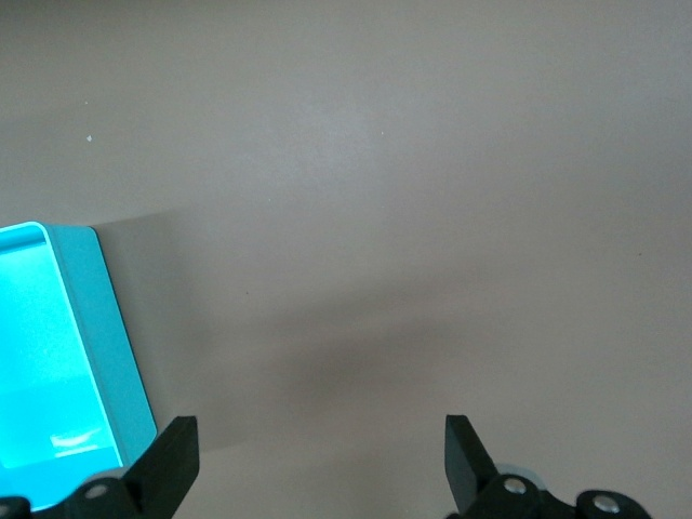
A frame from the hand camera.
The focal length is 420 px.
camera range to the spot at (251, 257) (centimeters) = 54.7
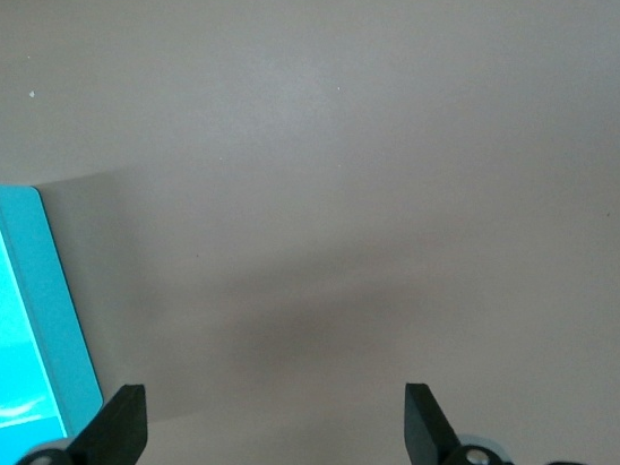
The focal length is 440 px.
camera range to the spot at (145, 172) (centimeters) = 53.4
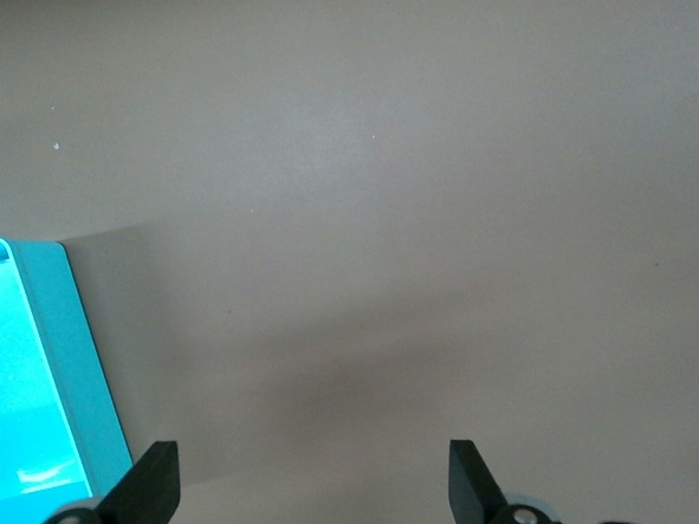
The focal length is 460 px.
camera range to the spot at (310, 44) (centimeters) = 52.2
